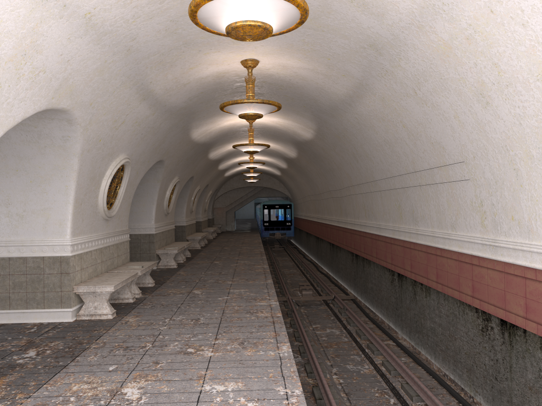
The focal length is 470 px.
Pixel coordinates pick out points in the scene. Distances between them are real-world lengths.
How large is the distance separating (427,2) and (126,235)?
774 cm

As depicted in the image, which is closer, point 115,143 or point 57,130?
point 57,130

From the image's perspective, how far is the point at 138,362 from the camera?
502cm

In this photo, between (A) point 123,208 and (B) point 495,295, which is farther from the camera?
(A) point 123,208

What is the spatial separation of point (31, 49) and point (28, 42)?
127 millimetres

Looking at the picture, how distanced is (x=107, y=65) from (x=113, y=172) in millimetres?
2895

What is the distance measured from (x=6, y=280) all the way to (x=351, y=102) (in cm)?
618

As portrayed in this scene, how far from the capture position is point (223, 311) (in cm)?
743

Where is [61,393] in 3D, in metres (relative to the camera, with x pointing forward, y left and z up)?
(4.21, 1.88, -1.71)

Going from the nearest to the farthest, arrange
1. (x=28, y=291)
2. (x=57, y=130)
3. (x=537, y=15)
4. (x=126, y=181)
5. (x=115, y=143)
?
1. (x=537, y=15)
2. (x=57, y=130)
3. (x=28, y=291)
4. (x=115, y=143)
5. (x=126, y=181)

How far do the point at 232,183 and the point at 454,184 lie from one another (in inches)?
1011

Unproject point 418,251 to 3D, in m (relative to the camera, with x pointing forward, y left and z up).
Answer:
(8.14, -2.57, -0.84)

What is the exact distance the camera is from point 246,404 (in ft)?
12.8

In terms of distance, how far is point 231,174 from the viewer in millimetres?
28142

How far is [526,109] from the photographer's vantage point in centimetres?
434

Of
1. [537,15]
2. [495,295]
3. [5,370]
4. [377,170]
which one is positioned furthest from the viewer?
[377,170]

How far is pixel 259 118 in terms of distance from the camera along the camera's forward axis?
7616mm

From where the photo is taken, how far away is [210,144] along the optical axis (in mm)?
14693

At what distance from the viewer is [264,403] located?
393cm

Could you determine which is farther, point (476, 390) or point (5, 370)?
point (476, 390)

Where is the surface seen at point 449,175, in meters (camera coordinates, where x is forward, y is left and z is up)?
(6.49, -2.47, 0.38)

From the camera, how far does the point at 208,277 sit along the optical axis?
11.1 metres

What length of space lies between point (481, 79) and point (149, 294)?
272 inches
